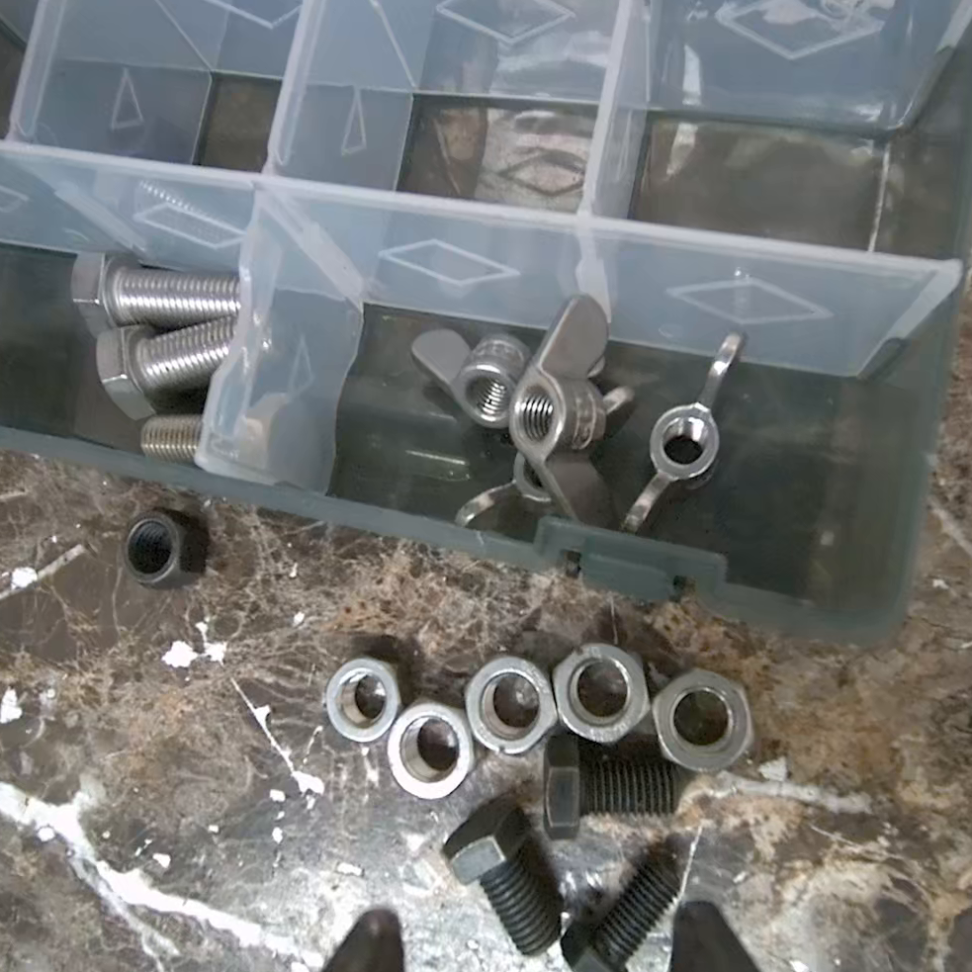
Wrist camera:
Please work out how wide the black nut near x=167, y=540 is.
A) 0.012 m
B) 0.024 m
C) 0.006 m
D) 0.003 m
B)

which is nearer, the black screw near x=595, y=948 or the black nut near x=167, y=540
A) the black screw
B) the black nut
A)

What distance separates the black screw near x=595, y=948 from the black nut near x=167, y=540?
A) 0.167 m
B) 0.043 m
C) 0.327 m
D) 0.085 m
A)

